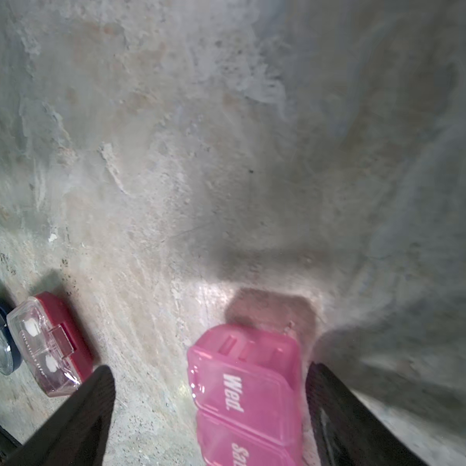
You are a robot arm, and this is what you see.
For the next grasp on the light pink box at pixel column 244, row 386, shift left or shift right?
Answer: right
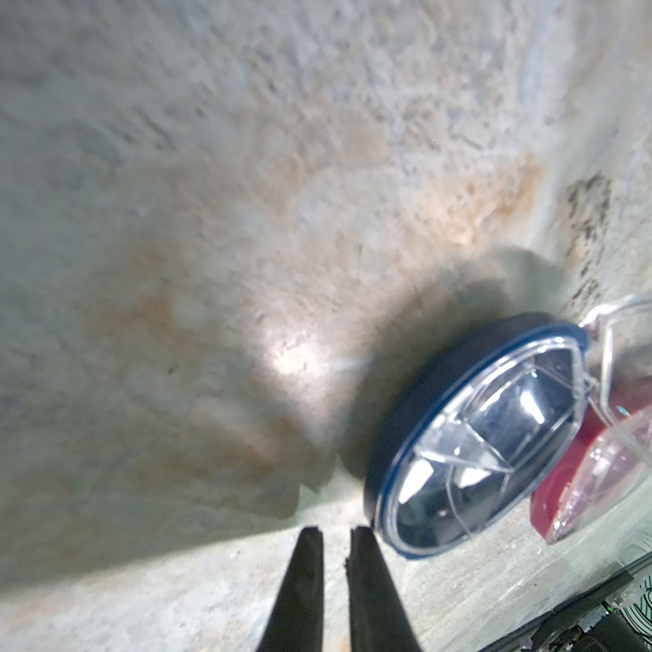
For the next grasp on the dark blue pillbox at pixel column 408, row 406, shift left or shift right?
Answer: right
